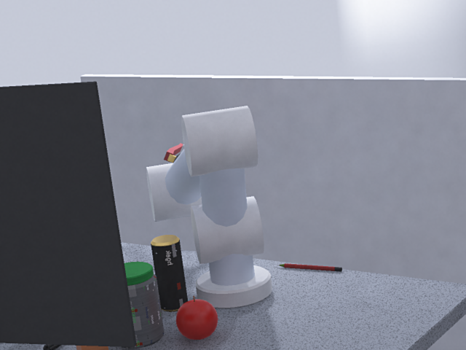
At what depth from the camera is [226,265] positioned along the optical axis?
81.39 inches

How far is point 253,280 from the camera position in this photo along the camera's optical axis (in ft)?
6.853

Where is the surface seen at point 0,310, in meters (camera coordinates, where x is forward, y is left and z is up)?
(1.661, 0.340, -0.198)

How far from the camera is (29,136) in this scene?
156.1 cm

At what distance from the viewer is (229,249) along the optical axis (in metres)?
2.049

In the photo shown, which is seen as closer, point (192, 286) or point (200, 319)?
point (200, 319)

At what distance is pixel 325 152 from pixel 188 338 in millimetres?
767

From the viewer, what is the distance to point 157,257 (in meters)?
2.053

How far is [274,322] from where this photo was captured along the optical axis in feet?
6.483

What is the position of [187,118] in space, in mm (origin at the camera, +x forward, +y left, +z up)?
(1962, 79, 98)

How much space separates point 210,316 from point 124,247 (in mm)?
597

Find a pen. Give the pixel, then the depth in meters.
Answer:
(312, 267), 2.201 meters

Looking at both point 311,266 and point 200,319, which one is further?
point 311,266

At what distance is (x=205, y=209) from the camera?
2.041m

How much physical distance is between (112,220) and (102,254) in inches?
2.14

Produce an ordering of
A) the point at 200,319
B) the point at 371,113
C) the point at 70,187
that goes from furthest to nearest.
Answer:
the point at 371,113 → the point at 200,319 → the point at 70,187

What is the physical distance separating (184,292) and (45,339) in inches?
18.47

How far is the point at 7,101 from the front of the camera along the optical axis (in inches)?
61.25
